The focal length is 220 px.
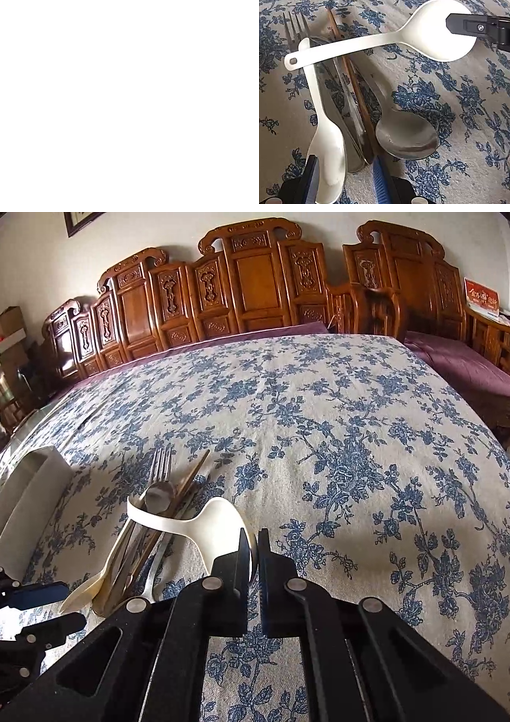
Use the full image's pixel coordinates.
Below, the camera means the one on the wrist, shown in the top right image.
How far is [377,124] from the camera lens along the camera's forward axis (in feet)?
0.550

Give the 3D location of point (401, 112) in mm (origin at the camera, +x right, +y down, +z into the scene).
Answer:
(14, 8, 177)

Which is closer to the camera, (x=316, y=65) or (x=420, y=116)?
(x=420, y=116)

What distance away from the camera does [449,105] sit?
19.3 centimetres

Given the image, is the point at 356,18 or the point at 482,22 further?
the point at 356,18

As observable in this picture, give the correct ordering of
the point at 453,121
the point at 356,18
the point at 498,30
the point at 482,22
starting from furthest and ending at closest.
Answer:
the point at 356,18 > the point at 453,121 > the point at 482,22 > the point at 498,30

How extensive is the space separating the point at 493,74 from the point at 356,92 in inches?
6.32

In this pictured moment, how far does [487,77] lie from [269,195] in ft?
0.771

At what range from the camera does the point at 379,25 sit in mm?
244

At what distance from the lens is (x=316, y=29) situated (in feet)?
0.736

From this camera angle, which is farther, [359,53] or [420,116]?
[359,53]

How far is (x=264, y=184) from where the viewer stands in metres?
0.126

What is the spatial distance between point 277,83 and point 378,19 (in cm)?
14.2

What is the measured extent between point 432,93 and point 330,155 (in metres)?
0.107

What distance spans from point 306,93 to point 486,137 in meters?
0.162

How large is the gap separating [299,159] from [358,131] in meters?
0.048

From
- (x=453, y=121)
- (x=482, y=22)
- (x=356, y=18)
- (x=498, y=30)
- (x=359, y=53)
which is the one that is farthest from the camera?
(x=356, y=18)

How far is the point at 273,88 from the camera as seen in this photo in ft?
0.565

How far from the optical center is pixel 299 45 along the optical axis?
196 mm

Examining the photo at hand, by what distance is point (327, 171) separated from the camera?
0.136 meters

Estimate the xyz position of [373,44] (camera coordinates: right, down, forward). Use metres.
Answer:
(-0.008, -0.045, 0.171)

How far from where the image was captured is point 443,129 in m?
0.178

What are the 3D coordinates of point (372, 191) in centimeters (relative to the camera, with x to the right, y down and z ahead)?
(-0.7, 6.0, 13.9)
